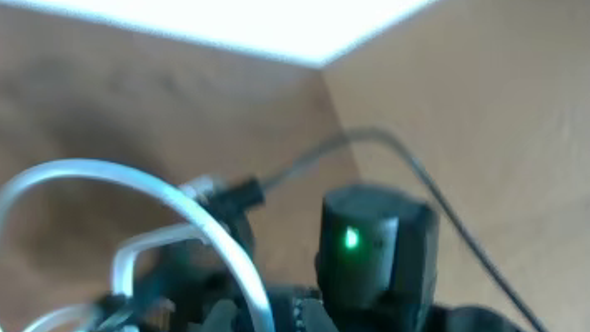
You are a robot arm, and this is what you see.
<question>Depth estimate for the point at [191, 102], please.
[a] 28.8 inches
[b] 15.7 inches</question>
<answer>a</answer>
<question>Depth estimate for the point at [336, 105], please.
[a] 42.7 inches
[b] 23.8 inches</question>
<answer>a</answer>
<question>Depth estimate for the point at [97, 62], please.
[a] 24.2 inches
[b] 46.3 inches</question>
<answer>a</answer>
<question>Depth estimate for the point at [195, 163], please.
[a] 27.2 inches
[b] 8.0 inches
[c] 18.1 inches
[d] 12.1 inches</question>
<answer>a</answer>
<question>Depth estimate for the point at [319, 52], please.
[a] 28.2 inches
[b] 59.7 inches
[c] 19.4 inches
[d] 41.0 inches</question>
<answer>d</answer>
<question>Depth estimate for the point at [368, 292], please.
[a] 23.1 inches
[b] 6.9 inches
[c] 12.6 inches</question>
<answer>c</answer>
